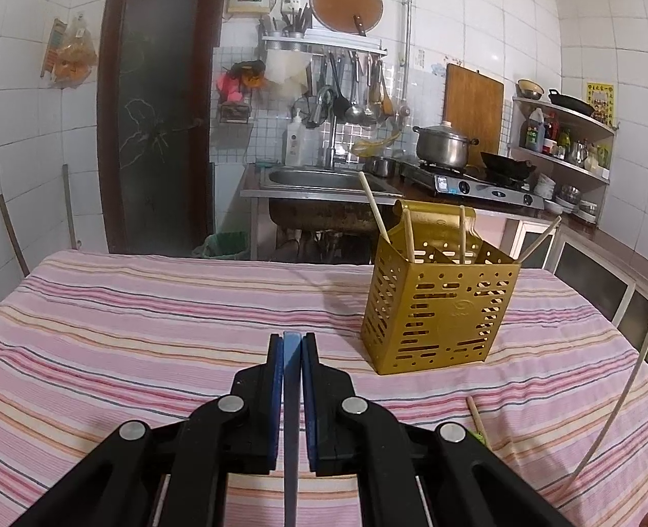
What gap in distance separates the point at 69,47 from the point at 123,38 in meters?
0.300

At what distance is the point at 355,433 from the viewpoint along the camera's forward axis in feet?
0.237

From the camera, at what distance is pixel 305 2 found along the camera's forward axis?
45.55 inches

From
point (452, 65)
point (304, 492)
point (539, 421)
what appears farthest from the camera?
point (452, 65)

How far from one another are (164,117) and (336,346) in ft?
4.945

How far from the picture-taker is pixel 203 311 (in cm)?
37.1

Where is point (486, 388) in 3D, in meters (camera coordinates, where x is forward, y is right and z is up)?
(0.302, 0.186, -0.137)

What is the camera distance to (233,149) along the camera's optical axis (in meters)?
1.447

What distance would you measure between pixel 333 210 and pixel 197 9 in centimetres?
123.2

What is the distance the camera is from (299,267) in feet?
1.672

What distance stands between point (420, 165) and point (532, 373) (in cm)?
118.3

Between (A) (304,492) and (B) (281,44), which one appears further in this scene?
(B) (281,44)

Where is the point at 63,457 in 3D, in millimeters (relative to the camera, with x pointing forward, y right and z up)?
(154, -206, -160)

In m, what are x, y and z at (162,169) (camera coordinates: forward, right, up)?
(1.436, -0.825, 0.494)

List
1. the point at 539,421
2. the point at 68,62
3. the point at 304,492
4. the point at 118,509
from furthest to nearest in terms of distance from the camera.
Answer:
the point at 68,62, the point at 539,421, the point at 304,492, the point at 118,509

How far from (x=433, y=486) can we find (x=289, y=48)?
155.2 cm

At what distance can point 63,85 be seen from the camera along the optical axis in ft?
3.414

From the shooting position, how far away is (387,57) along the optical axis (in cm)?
135.5

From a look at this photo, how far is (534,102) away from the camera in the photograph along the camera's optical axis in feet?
4.727

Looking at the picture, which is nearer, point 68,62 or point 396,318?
point 396,318

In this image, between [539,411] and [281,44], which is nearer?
[539,411]

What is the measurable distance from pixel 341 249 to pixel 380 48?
1.033 meters

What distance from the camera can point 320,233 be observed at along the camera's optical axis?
1.312m
